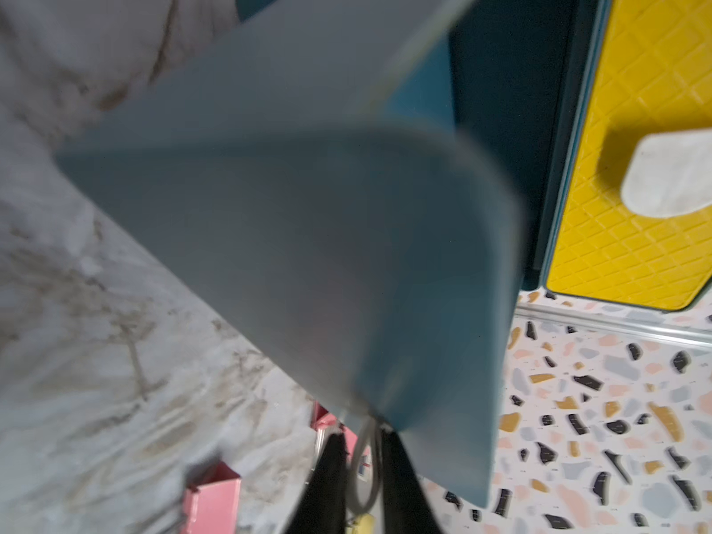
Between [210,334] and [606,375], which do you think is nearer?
[210,334]

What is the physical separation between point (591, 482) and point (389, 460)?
807mm

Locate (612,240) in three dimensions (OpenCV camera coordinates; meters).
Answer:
(0.130, -0.012, 0.148)

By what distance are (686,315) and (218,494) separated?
2.922ft

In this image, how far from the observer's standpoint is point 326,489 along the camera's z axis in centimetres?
6.6

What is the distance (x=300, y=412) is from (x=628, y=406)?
79.6 cm

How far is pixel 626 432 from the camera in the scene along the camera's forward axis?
62.2 centimetres

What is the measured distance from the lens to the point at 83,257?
0.370 ft

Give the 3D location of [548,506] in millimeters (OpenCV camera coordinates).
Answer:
(406, 471, 599)

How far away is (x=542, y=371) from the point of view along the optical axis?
2.406ft

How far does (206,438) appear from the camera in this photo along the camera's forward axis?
16.6cm

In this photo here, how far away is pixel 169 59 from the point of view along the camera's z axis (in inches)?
5.10

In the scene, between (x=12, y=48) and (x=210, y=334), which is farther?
(x=210, y=334)

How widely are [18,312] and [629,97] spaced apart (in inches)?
8.68

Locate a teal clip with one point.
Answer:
(313, 277)

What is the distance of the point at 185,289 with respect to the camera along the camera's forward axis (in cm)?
14.7

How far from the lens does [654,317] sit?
646 millimetres

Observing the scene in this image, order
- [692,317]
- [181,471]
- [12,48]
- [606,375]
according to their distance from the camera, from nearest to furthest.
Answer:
[12,48], [181,471], [692,317], [606,375]
